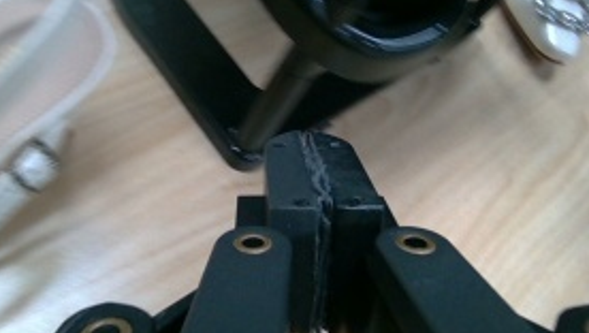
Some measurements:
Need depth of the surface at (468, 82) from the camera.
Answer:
Roughly 0.367m.
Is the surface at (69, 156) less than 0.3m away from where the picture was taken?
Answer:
Yes
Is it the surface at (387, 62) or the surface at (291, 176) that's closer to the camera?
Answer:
That's the surface at (291, 176).
